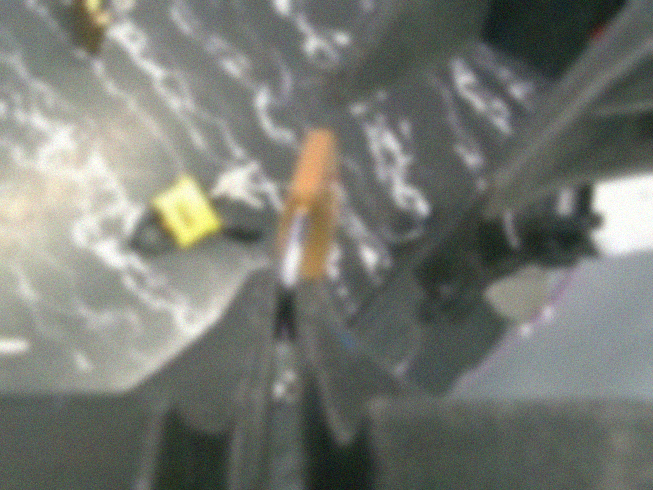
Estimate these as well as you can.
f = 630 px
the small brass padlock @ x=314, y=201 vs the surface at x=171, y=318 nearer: small brass padlock @ x=314, y=201
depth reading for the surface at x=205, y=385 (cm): 8.1
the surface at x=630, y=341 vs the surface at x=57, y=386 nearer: surface at x=57, y=386
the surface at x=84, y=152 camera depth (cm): 48.1
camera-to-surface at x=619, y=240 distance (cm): 51.1
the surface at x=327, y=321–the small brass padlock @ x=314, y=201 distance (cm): 4.9
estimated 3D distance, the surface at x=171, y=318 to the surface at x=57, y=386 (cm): 9.7
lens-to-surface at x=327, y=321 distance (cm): 10.8
